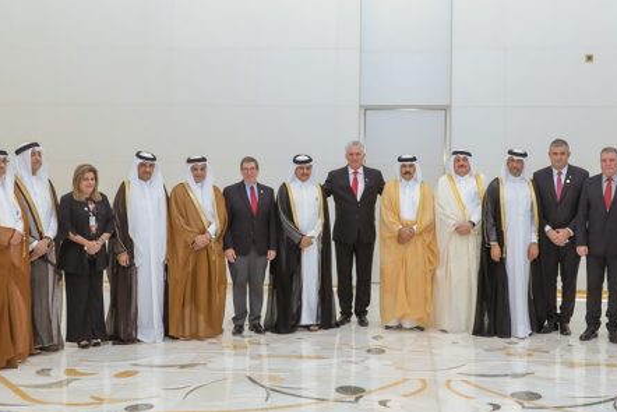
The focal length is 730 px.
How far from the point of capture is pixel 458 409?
11.6ft

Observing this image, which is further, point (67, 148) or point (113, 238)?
point (67, 148)

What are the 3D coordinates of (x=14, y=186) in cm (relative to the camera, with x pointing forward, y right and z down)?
(526, -200, -13)

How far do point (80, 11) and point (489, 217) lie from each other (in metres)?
5.89

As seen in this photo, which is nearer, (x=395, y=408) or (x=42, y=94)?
(x=395, y=408)

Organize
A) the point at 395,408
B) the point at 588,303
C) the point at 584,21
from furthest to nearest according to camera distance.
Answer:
the point at 584,21
the point at 588,303
the point at 395,408

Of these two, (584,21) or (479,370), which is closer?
(479,370)

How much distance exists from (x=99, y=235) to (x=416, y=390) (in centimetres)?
278

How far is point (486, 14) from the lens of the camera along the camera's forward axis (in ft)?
27.8

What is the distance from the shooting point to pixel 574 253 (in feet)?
18.4

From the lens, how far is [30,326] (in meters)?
5.04

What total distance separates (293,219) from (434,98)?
341 cm

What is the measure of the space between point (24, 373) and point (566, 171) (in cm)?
423

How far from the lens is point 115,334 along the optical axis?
5.63 m

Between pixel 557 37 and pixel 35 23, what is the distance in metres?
6.24

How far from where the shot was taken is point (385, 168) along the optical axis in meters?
8.90

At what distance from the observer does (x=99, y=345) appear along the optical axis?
18.3 feet

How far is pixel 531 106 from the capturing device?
8418 millimetres

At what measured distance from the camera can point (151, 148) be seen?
29.7 feet

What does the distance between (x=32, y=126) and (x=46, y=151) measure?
0.36m

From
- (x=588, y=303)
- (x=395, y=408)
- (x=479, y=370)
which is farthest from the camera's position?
(x=588, y=303)

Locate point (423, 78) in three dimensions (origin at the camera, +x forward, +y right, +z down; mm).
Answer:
(8748, 1392, -1530)

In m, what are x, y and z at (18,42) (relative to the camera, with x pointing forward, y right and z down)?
(9.30, -3.46, -1.96)
